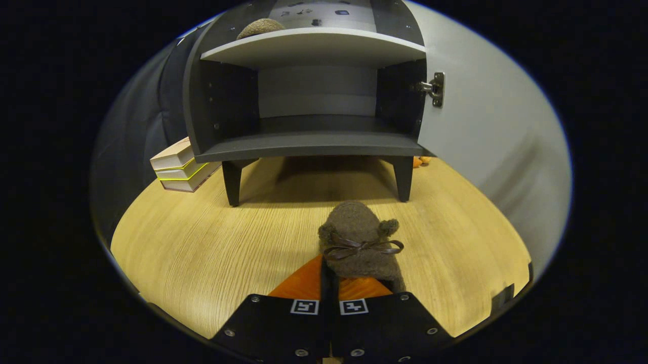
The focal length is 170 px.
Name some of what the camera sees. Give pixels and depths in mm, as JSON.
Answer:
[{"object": "open shoe cabinet", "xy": [314, 144], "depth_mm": 199}]

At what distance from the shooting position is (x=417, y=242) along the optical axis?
20.0 cm

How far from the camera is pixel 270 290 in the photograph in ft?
0.477

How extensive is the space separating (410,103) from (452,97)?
0.112 metres

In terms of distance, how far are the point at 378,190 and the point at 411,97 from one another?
0.662ft

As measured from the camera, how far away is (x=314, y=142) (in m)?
0.204

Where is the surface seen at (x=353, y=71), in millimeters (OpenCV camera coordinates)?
(64, -351, 322)

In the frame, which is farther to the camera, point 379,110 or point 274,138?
point 379,110

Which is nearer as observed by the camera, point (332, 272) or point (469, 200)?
point (332, 272)

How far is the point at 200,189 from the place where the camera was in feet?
0.992

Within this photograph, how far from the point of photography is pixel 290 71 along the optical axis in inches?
12.37

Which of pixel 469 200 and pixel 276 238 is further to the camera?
pixel 469 200

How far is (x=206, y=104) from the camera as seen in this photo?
0.554ft

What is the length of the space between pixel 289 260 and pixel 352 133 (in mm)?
221

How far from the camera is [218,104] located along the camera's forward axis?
0.200 meters

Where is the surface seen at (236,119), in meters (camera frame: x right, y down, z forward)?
(-0.188, -0.162, 0.274)

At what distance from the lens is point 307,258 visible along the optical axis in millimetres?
188

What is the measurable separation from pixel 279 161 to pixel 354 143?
0.822ft
